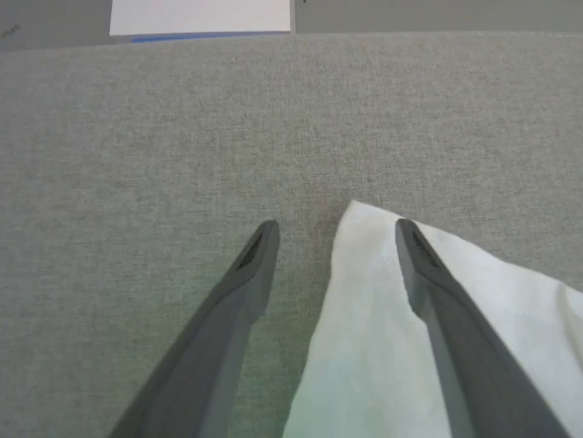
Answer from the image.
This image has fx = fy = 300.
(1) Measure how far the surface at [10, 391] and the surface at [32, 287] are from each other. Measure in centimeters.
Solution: Approximately 4.1 centimetres
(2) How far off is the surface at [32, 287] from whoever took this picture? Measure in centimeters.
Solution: Approximately 12.7 centimetres
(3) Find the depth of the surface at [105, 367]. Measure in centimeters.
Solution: Approximately 12.1 centimetres
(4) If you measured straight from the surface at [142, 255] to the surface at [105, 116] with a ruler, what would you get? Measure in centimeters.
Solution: Approximately 6.9 centimetres
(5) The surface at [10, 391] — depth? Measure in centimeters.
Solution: Approximately 12.4 centimetres
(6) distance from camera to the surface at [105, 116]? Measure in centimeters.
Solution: Approximately 14.3 centimetres
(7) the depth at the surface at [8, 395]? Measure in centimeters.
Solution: Approximately 12.3 centimetres
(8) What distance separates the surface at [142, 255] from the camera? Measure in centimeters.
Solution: Approximately 12.5 centimetres
